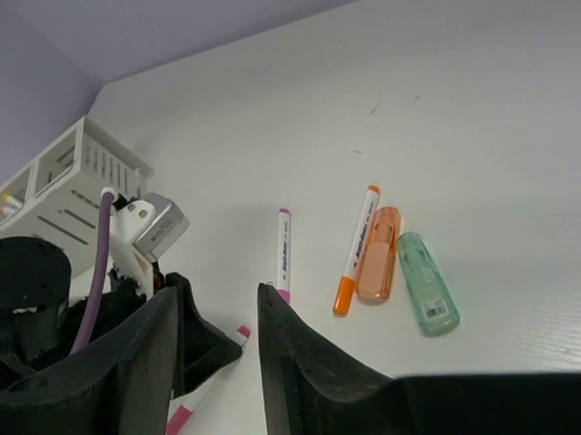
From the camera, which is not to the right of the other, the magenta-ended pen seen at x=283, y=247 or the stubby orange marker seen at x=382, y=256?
the magenta-ended pen
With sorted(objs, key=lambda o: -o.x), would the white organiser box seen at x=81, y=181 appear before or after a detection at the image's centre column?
after
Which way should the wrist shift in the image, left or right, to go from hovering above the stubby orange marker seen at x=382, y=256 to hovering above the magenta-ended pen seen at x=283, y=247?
left
